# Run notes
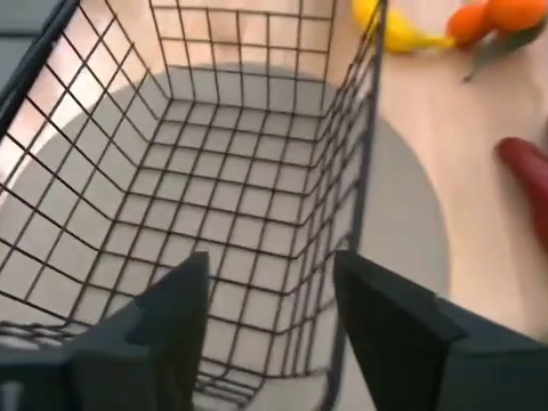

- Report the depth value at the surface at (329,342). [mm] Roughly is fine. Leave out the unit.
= 257
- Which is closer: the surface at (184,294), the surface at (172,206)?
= surface at (184,294)
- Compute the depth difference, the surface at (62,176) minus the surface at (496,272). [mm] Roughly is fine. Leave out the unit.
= 51
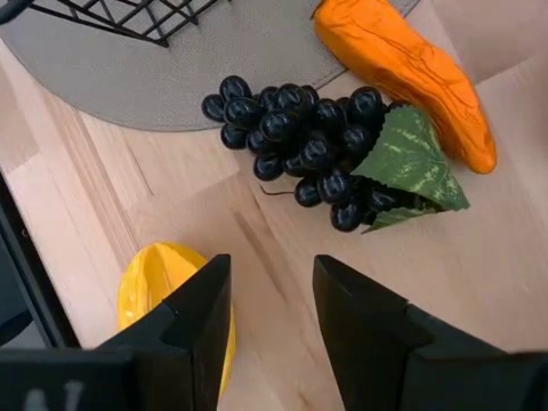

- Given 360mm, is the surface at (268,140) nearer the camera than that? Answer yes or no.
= Yes.
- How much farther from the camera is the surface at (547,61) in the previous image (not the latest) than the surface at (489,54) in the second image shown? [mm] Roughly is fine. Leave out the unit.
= 172
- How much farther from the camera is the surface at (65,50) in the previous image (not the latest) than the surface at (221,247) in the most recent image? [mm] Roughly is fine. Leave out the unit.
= 175
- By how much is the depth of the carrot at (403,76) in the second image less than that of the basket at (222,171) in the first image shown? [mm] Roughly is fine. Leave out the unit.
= 131
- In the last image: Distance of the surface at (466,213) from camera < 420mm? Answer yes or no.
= Yes.
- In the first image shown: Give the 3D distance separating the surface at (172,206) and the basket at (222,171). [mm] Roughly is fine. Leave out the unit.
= 54
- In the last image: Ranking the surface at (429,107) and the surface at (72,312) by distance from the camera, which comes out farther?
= surface at (72,312)
